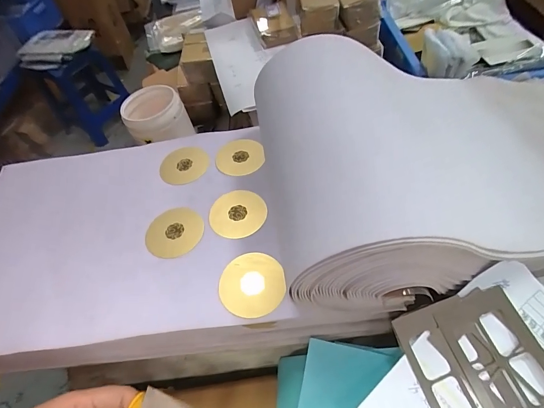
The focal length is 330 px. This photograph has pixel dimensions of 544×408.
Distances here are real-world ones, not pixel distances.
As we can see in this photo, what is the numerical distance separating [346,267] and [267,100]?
0.244m

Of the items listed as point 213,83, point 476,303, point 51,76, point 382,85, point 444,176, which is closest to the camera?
point 476,303

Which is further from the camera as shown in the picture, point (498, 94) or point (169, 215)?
point (498, 94)

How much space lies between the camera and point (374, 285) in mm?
233

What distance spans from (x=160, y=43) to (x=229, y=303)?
706 mm

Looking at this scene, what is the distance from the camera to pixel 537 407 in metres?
0.246

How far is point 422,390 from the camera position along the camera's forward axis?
0.249 metres

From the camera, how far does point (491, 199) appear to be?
0.450 m

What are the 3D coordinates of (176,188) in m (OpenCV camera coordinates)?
(-0.110, -0.018, 0.378)

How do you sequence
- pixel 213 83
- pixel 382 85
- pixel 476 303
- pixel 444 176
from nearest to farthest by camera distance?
1. pixel 476 303
2. pixel 382 85
3. pixel 444 176
4. pixel 213 83

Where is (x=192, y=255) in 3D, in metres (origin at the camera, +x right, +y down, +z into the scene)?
(-0.078, 0.051, 0.323)

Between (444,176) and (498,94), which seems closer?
(498,94)

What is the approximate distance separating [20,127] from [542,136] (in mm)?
2322

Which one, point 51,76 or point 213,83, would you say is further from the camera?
point 51,76

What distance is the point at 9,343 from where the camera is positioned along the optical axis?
0.940 ft

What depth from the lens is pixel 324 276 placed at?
220 mm

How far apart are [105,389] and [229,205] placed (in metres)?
0.197

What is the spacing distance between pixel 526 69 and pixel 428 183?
23.1cm

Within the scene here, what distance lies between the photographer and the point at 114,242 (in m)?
0.338

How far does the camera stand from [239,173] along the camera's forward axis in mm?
382

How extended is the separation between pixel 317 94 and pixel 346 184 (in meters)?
0.155

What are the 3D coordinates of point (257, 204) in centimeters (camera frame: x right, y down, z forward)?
(-1.5, 0.1, 34.7)

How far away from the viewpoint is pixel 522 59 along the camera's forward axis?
1.587 feet
